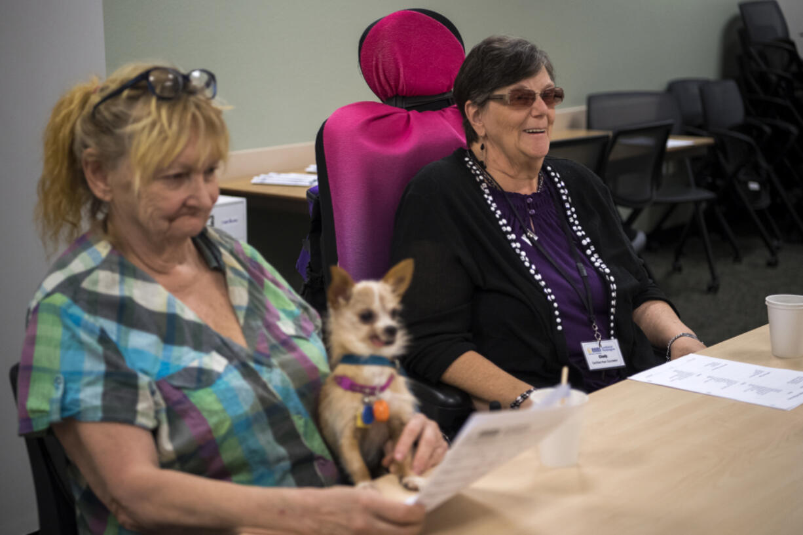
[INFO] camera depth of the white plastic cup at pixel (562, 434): 150cm
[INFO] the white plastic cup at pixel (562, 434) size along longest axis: 10cm
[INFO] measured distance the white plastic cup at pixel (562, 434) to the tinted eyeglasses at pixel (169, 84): 64cm
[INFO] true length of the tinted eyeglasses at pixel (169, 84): 14cm
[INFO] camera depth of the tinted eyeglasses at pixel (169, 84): 140cm
